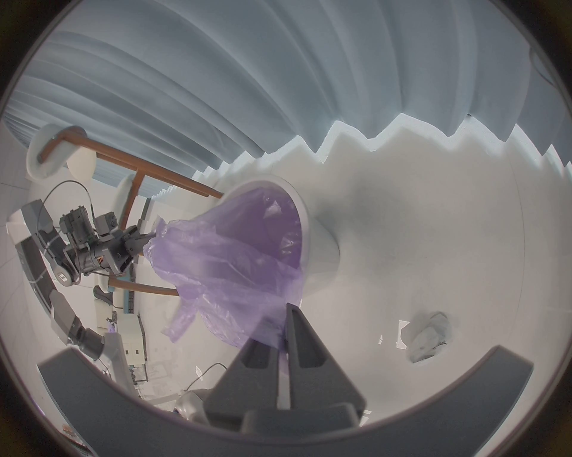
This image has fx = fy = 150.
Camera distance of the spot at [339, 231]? Roughly 0.375 metres from the viewpoint.
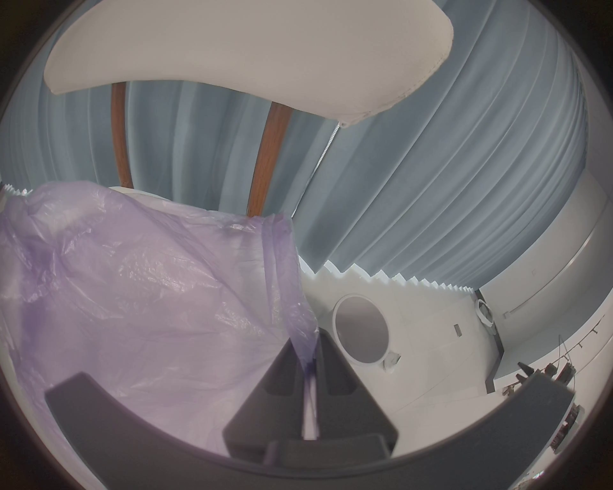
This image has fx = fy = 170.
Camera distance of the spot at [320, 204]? Roughly 0.579 metres from the viewpoint.
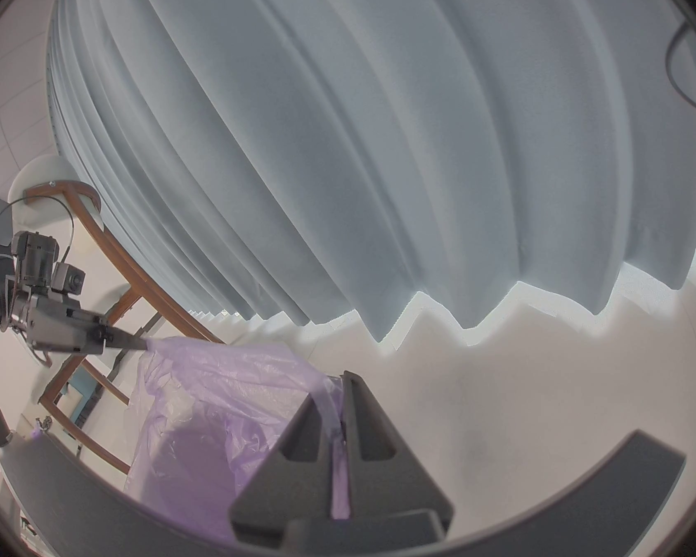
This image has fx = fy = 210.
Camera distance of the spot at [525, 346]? Roughly 0.264 metres from the viewpoint.
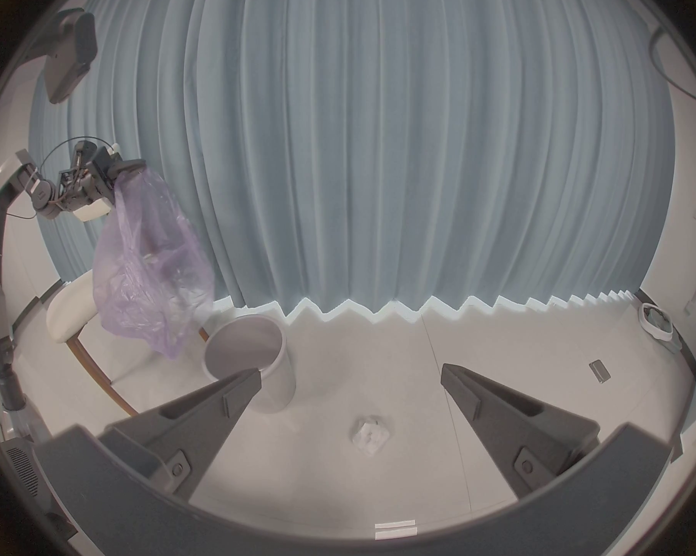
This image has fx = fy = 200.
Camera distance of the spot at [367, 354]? Roughly 0.683 metres from the viewpoint.
